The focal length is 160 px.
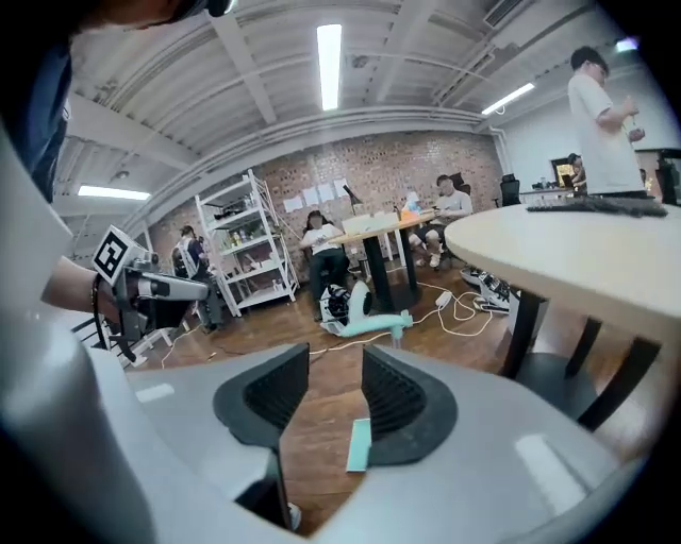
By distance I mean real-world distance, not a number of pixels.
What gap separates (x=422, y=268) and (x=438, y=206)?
0.837 m

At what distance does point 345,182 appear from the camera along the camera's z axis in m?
2.511

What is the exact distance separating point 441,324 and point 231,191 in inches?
111.28

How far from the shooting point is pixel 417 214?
46.34 inches

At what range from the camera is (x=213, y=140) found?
1849 mm

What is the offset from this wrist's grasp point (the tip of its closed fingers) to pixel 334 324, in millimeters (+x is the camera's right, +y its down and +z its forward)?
(-20, 371, 1044)

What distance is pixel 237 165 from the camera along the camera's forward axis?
2.263m

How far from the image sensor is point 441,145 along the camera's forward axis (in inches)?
96.89

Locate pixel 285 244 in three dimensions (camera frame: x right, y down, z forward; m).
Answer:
(-0.882, -0.375, 2.623)

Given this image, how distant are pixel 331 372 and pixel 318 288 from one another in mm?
982

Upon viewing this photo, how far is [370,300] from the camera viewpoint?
1.163m

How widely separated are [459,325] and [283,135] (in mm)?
3170

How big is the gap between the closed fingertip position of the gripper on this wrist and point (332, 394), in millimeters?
897

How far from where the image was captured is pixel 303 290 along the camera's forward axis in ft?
8.548

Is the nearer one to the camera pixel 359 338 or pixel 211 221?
pixel 359 338

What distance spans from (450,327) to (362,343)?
62.1 cm

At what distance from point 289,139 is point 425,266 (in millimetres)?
2948

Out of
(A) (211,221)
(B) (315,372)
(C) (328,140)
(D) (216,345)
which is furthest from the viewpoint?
(C) (328,140)

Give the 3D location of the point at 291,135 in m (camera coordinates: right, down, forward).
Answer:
(-0.734, -2.054, 2.047)

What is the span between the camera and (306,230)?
249.6 centimetres

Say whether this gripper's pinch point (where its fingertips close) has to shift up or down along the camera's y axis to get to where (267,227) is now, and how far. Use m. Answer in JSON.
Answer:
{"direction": "up", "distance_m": 0.570}

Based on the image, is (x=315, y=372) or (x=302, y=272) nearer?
(x=315, y=372)

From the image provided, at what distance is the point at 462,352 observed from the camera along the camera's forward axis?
0.713 m

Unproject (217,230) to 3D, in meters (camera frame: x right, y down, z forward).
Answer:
(-2.012, -0.622, 2.295)

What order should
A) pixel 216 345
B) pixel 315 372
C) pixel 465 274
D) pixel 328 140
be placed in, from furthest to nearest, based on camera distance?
pixel 328 140 > pixel 216 345 > pixel 465 274 > pixel 315 372

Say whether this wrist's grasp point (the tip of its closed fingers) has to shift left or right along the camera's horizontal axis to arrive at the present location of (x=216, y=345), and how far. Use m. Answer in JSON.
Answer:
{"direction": "left", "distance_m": 1.398}

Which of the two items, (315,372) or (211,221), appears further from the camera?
(211,221)
